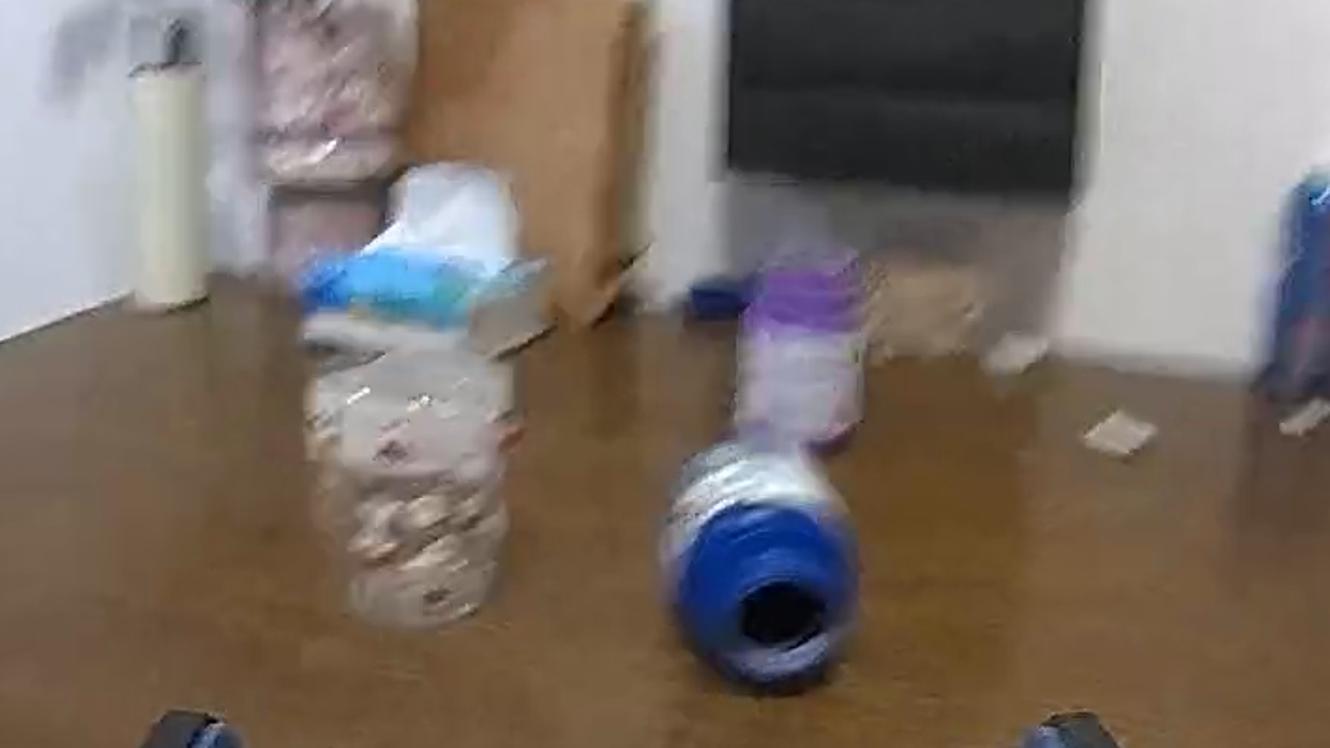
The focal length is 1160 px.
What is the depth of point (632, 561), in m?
0.480
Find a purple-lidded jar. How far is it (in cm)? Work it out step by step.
Position in the image: (799, 389)
Edges: (739, 348), (865, 354)
Span in pixels = √((865 − 739)² + (354 − 348)²) = 126 px
Physical span ≈ 6.7 cm
Depth = focal length × physical span ÷ span in pixels = 1160 × 6.7 ÷ 126 = 61.7 cm
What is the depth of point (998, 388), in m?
0.747
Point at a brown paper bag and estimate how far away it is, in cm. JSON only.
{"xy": [538, 66], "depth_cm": 84.3}
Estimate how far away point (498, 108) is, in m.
0.862
